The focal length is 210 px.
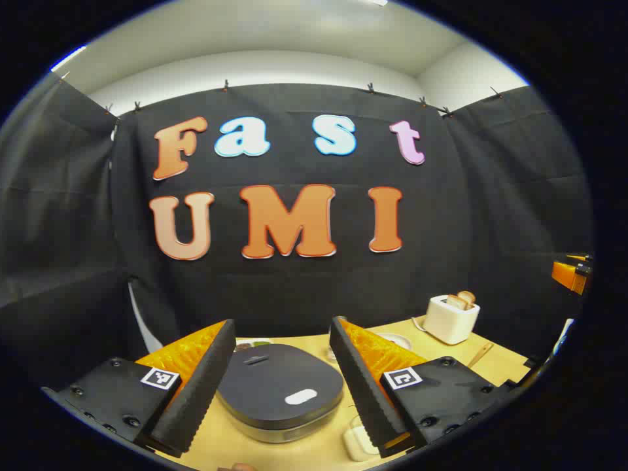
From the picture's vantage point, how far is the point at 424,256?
88.7 centimetres

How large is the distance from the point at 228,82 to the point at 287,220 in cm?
87.7

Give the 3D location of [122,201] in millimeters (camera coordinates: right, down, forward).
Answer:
(-890, -191, 660)

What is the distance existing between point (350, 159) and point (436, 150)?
545 mm

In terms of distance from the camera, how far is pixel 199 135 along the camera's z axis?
0.709 meters

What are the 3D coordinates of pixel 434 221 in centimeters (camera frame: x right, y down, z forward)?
(58.4, -7.7, 88.9)

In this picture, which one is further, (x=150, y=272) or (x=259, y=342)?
(x=150, y=272)

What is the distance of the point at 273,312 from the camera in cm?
79.3

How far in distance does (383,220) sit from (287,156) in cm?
49.1

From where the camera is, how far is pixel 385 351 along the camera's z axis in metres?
0.099

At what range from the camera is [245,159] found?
747 mm

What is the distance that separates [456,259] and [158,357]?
119.9cm

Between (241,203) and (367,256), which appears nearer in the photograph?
(241,203)

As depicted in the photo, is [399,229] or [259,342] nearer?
[259,342]

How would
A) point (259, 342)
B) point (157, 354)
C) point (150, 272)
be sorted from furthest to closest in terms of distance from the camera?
point (150, 272) > point (259, 342) > point (157, 354)

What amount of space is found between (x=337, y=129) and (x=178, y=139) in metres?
0.709

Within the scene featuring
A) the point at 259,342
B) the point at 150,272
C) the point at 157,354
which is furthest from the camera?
the point at 150,272

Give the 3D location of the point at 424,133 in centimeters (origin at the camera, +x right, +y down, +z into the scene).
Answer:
(62.7, -61.9, 89.5)

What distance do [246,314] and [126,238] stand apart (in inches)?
27.66

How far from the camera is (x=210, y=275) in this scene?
76.3 cm

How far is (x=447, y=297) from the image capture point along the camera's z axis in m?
0.656

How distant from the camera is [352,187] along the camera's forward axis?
819 mm

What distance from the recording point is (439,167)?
0.902 m
